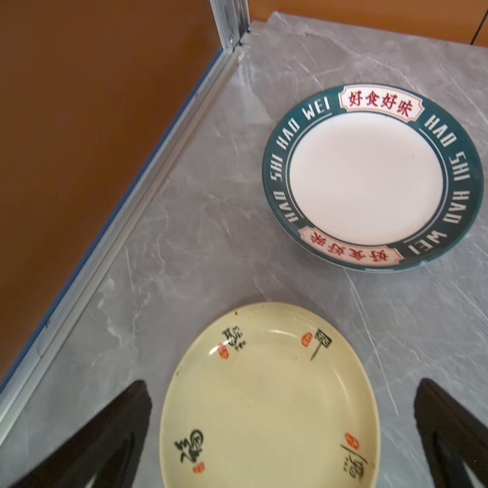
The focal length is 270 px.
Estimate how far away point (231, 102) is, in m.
0.332
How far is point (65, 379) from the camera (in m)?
0.223
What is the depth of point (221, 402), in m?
0.205
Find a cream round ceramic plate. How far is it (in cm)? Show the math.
Location: (272, 419)
Endpoints: (166, 395), (373, 395)
Apparent span = 373 - 166 = 207 px
True span ≈ 14.7 cm
Distance = focal length · true span / apparent span = 270 · 14.7 / 207 = 19.2 cm
